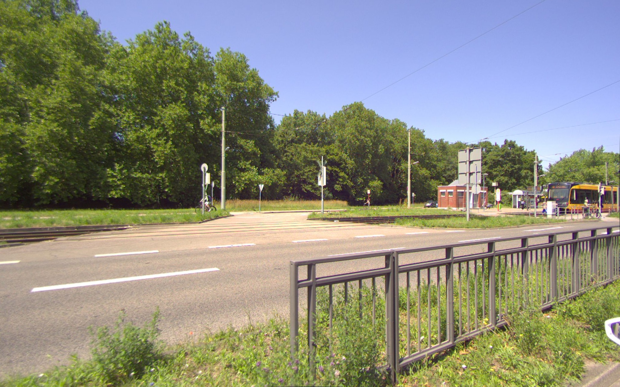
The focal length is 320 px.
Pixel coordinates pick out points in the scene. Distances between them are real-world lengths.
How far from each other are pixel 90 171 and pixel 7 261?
29.7 meters

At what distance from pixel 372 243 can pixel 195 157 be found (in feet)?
105

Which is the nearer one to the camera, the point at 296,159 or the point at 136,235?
the point at 136,235

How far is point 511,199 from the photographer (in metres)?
54.2

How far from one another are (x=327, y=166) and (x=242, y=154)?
21815 mm

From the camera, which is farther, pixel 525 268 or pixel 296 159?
pixel 296 159

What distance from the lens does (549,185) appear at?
36239 millimetres

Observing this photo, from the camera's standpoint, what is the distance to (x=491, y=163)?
7555 cm

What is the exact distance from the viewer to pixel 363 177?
67385mm

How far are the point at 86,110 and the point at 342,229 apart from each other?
30.6 metres

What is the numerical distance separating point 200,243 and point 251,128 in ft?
132

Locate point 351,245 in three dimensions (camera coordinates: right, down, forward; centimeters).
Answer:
(124, 150, 1001)

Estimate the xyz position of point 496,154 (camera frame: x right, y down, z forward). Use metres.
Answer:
(43.07, -9.23, 74.40)

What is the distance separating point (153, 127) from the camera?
113 feet

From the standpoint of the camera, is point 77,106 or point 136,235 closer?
point 136,235

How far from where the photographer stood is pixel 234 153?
4630 cm

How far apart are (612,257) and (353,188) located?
2518 inches

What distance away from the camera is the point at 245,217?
21.4 meters

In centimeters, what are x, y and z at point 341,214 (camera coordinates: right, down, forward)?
(223, 140, 2422)

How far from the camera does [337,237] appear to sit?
12012 millimetres

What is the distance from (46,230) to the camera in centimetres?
1410

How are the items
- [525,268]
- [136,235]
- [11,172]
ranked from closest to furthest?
[525,268] → [136,235] → [11,172]

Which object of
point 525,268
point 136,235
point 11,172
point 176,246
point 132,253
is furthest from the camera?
point 11,172
